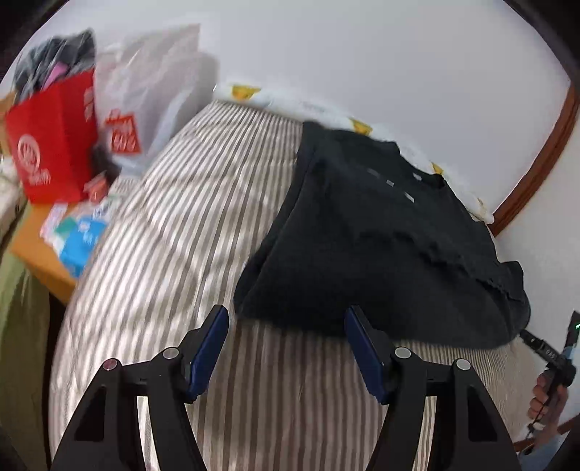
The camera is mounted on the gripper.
- pixel (306, 332) depth (from camera): 0.156 m
- pixel (232, 381)-pixel (429, 179) closer to camera: Pixel (232, 381)
- distance camera to pixel (207, 262): 0.164 m
- estimated depth of pixel (319, 370): 0.141 m
